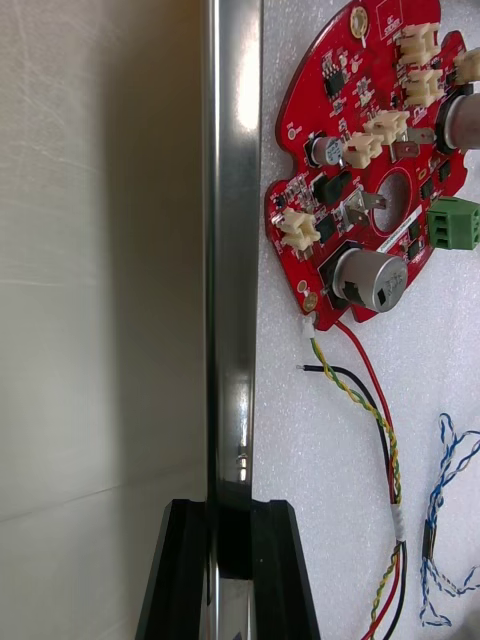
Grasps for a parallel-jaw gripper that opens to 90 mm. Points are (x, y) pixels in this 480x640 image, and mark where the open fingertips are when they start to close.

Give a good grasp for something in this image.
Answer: [[345, 330], [373, 220]]

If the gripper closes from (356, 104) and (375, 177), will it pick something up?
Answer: Yes

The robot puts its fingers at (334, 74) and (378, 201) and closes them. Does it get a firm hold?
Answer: Yes

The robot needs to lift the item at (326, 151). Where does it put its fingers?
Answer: [[345, 53], [380, 218]]

